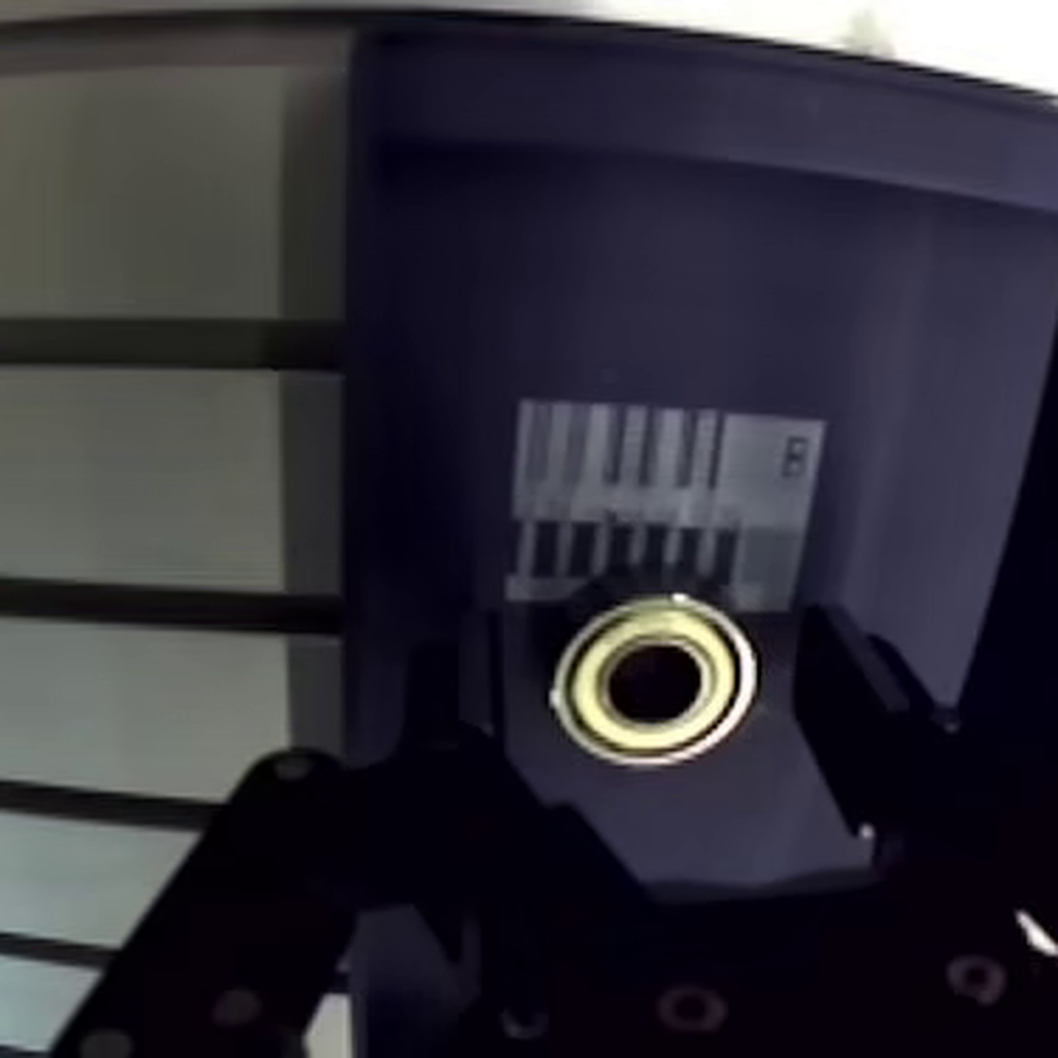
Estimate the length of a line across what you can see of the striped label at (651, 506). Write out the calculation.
True size ~ 5.0 cm
Opposite edges: (514, 500), (809, 514)
Size in the image = sqrt((809 - 514)**2 + (514 - 500)**2) = 295 px
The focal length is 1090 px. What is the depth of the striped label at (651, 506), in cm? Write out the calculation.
Distance from the camera = focal length * true size / size in the image = 1090 * 5.0 / 295 = 18.5 cm
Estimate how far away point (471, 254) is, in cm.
15.7
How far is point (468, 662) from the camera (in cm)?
16.3
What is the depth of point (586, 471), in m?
0.172
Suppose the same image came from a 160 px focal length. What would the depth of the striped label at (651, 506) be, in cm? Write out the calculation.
Distance from the camera = focal length * true size / size in the image = 160 * 5.0 / 295 = 2.7 cm
